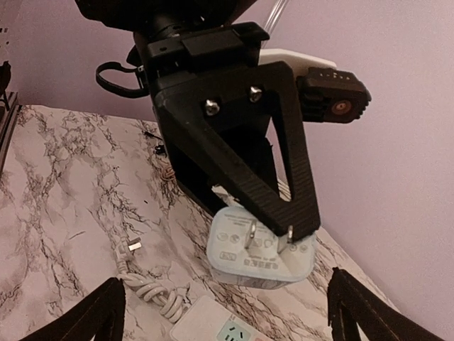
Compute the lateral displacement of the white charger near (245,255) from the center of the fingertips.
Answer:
0.008 m to the right
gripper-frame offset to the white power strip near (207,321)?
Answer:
0.016 m to the left, 0.170 m down, 0.079 m forward
